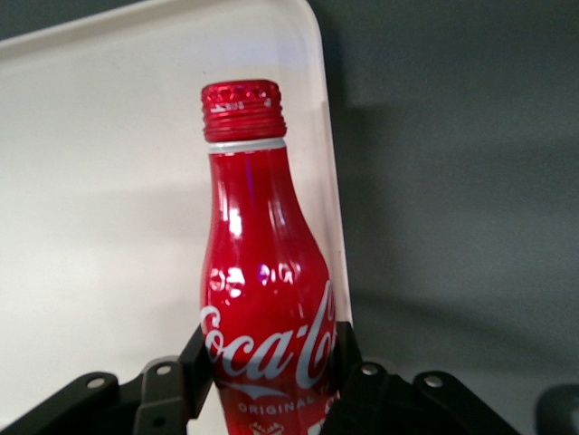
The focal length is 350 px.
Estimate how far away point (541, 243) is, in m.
0.161
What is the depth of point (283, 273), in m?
0.116
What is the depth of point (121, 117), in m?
0.204
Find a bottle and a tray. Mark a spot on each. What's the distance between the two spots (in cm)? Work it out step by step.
Bottle: pixel (268, 307), depth ≈ 11.5 cm
Tray: pixel (105, 189), depth ≈ 21.5 cm
Gap in the image plane ≈ 11.8 cm
Depth gap = 21.5 - 11.5 = 10.0 cm
Straight-line distance = sqrt(gap in the image plane^2 + depth gap^2) = sqrt(11.8^2 + 10.0^2) = 15.5 cm
